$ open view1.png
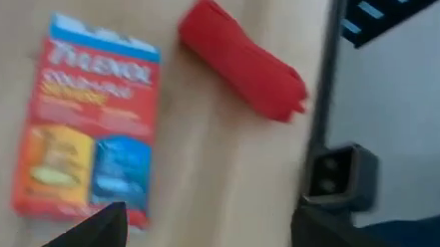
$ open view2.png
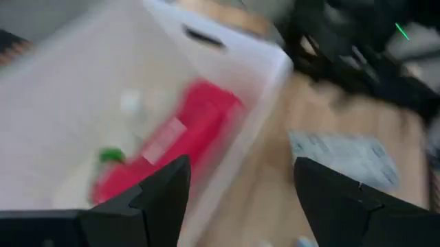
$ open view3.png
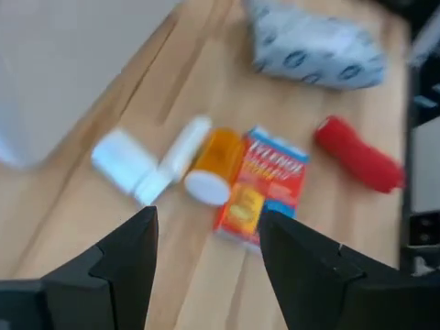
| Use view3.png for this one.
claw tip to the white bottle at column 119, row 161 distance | 7.4 inches |
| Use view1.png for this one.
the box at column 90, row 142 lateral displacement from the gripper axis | left: 2.7 inches |
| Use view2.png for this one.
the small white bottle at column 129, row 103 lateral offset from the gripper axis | left: 7.7 inches |
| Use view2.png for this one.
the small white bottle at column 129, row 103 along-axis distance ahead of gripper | 13.1 inches |
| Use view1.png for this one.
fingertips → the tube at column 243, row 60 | 6.8 inches |
